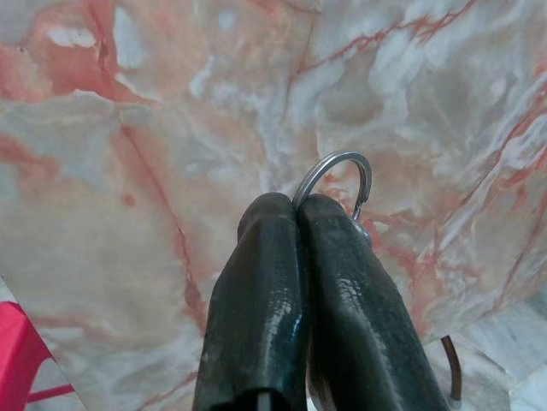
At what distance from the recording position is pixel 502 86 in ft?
1.225

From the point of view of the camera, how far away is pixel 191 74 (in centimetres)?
24.2

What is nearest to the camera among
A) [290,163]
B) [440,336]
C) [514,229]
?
[290,163]

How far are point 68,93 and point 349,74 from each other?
0.213m

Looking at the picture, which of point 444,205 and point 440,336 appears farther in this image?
point 440,336

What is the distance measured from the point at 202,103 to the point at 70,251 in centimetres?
15.9

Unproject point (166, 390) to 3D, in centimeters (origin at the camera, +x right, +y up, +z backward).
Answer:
(-12.8, -22.9, -41.4)

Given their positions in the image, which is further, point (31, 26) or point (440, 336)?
point (440, 336)

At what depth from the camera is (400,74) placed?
0.311 m

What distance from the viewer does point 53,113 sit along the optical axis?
221 mm

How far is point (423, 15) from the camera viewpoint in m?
0.290

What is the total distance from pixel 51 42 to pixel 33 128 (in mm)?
56

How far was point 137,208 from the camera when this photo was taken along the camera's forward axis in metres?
0.277

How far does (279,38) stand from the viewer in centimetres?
25.3

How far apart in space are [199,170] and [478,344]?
0.972 meters

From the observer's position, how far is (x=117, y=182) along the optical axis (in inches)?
10.27

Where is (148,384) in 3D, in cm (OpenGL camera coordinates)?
(-14.3, -21.0, -39.4)
